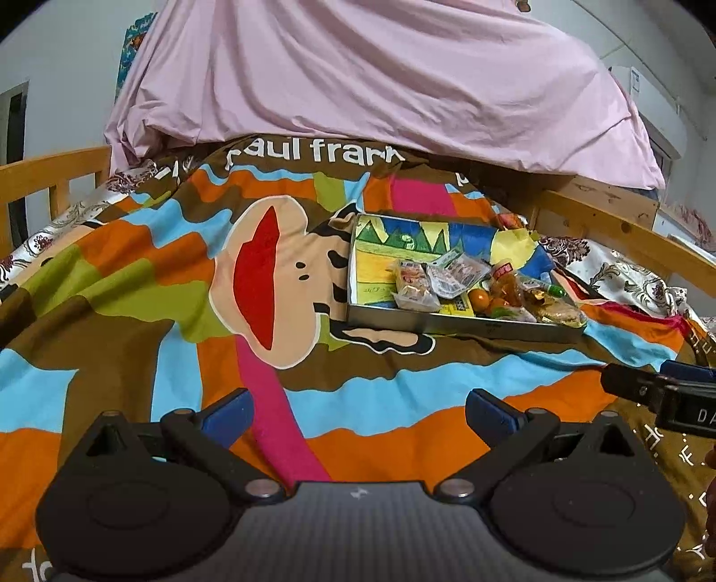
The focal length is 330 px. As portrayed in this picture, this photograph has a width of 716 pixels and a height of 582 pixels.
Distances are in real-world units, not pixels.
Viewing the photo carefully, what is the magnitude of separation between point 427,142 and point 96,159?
2.381 feet

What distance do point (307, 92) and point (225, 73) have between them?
238 millimetres

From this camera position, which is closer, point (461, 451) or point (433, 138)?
point (461, 451)

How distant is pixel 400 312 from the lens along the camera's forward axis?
14.53 inches

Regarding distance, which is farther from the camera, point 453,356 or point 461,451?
point 453,356

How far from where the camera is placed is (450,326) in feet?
1.241

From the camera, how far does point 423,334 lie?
0.380 metres

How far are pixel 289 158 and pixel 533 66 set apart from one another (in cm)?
64.5

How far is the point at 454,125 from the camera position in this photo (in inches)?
25.91

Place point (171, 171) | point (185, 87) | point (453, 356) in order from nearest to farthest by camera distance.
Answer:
point (453, 356)
point (171, 171)
point (185, 87)

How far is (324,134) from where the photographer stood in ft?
2.092

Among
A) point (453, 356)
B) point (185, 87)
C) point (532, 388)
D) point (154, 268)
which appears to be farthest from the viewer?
point (185, 87)

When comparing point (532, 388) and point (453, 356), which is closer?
point (532, 388)

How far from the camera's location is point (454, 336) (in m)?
0.382

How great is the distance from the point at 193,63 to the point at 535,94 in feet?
2.796

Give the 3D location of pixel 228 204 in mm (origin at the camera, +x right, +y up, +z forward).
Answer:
(-192, 154, 436)

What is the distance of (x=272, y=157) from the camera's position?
22.05 inches

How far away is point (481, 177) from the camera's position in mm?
958

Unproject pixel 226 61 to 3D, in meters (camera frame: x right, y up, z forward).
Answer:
(-0.347, 0.645, 0.622)

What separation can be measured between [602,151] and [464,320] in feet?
2.344

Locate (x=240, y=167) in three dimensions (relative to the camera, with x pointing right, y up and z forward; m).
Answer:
(-0.207, 0.249, 0.509)

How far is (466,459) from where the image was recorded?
0.714ft

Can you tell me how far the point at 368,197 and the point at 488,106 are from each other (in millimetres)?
387
